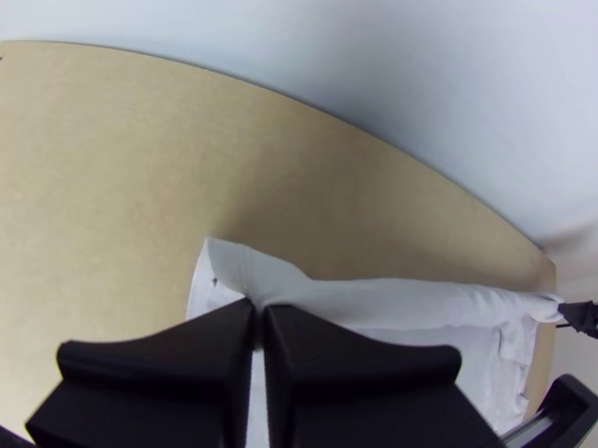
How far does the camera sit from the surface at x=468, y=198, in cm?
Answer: 34.4 centimetres
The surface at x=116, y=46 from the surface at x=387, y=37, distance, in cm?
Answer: 22.8 centimetres
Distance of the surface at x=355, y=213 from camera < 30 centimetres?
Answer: yes
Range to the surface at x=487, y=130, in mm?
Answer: 260 millimetres
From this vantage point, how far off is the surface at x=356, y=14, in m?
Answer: 0.162 metres
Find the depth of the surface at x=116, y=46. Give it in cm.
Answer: 17.9 centimetres
